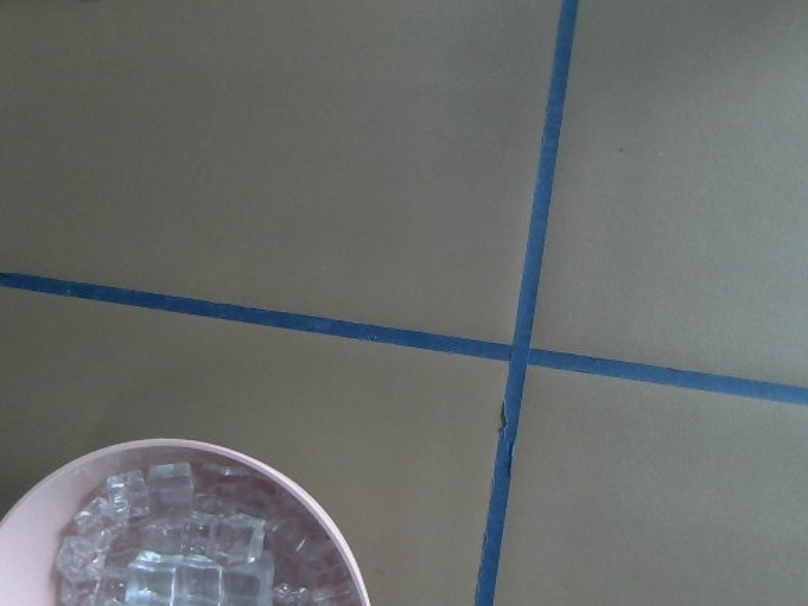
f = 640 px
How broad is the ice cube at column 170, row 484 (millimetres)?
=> The true width of the ice cube at column 170, row 484 is 24 millimetres.
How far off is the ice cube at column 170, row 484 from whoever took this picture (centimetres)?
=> The ice cube at column 170, row 484 sits 34.9 centimetres from the camera.
